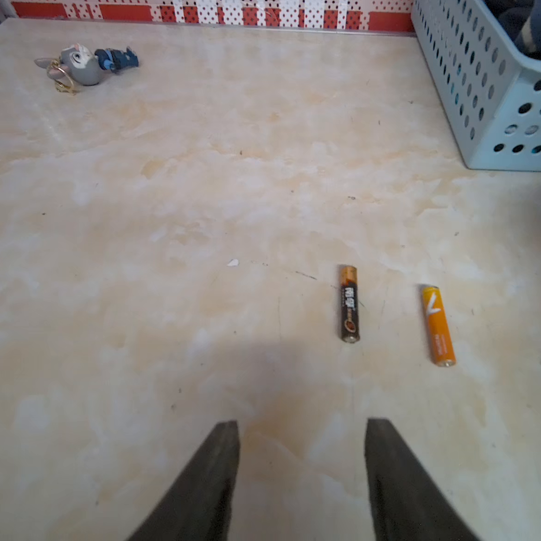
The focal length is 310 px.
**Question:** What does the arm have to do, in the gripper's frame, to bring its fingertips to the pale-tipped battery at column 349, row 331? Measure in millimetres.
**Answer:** right 27, down 23, forward 75

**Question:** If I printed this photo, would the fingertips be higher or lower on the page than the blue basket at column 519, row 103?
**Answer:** lower

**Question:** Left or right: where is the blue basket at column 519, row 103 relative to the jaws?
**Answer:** right

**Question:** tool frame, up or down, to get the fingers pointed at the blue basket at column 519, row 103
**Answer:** up

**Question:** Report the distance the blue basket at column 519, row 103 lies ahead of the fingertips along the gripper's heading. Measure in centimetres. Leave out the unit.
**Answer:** 16.4

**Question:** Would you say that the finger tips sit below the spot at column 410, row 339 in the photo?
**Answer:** yes

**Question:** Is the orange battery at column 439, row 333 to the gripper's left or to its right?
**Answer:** right

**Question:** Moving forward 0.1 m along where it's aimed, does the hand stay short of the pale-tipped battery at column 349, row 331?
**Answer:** no

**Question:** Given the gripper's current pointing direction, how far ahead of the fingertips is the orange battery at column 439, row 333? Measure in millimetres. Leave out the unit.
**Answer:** 75

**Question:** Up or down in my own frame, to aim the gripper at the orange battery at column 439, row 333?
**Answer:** down

